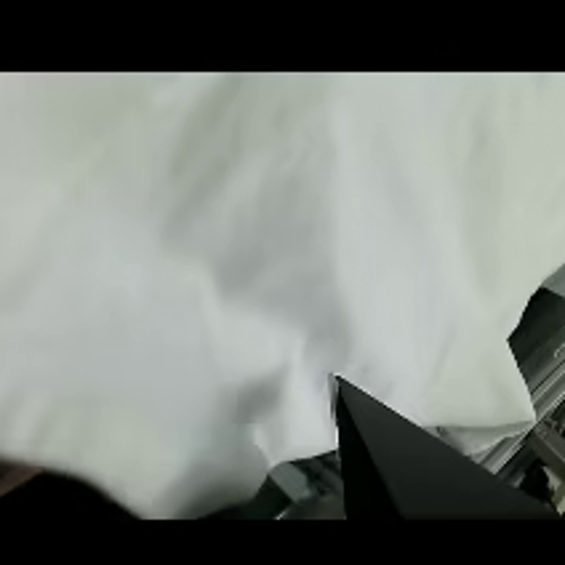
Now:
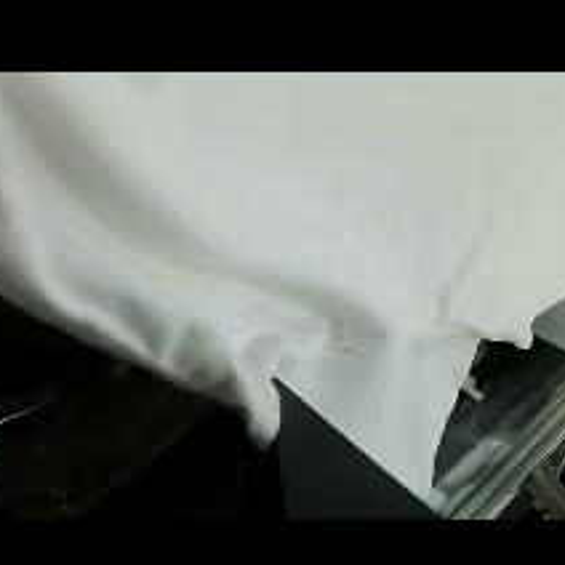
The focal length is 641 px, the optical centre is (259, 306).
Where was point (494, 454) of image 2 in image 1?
hidden
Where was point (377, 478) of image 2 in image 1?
on the gripper
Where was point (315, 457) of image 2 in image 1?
on the gripper
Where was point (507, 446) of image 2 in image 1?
hidden
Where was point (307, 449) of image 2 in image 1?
on the gripper
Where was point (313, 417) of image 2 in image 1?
on the gripper
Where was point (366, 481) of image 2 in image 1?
on the gripper
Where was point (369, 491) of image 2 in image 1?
on the gripper
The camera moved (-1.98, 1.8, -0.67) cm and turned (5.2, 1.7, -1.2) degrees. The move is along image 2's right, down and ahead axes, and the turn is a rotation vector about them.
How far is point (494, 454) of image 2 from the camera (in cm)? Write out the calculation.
Same point in image 1: hidden, so can't triangulate
Depth by eye ≈ 52.6 cm
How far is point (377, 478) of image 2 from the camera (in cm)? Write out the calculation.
Same point in image 1: it moves with the camera, so can't triangulate
Depth by eye ≈ 11.7 cm
